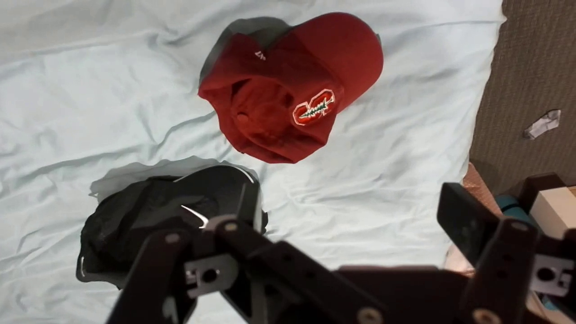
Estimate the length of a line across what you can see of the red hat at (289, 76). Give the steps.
Physical size ~ 15.0 cm
Opposite edges: (236, 34), (336, 114)
Apparent size = sqrt((336 - 236)**2 + (114 - 34)**2) = 128 px
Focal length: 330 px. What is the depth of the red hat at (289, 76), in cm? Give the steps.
Depth = focal length * physical size / apparent size = 330 * 15.0 / 128 = 38.7 cm
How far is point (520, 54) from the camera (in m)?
1.323
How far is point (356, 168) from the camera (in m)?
0.575
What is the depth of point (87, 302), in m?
0.881
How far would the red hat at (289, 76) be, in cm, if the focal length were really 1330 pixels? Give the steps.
Depth = focal length * physical size / apparent size = 1330 * 15.0 / 128 = 155.9 cm
